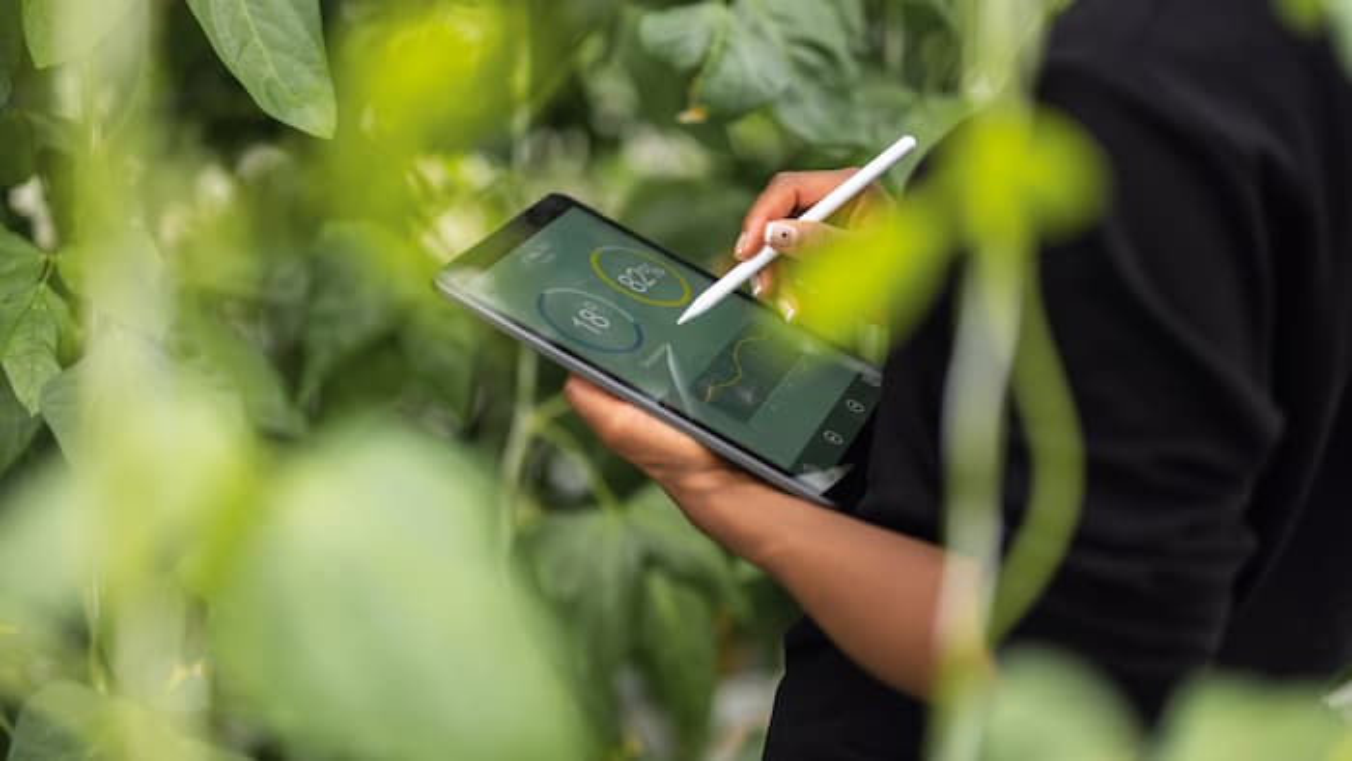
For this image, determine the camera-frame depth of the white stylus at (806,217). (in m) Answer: 1.197 m
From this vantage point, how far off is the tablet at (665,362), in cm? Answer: 126.0 cm
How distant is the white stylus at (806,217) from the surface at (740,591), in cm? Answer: 54.9 cm
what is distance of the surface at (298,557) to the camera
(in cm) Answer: 62.8 cm
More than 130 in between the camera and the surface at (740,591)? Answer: no
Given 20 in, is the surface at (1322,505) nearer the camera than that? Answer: no
